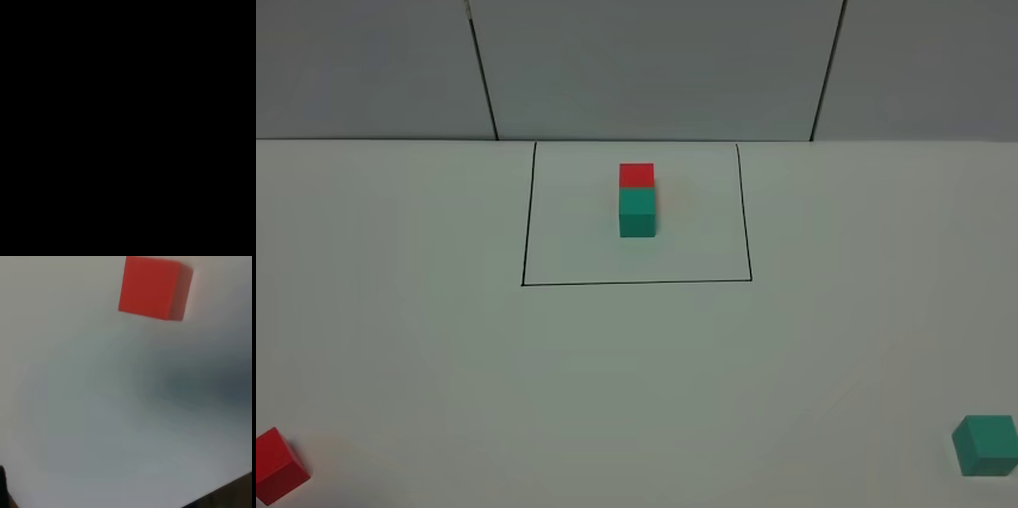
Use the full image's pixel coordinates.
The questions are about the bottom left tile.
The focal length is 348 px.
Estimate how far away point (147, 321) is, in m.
0.27
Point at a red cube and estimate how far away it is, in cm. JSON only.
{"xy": [153, 287], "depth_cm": 23.1}
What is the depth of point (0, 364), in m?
0.35
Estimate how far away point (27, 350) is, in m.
0.33
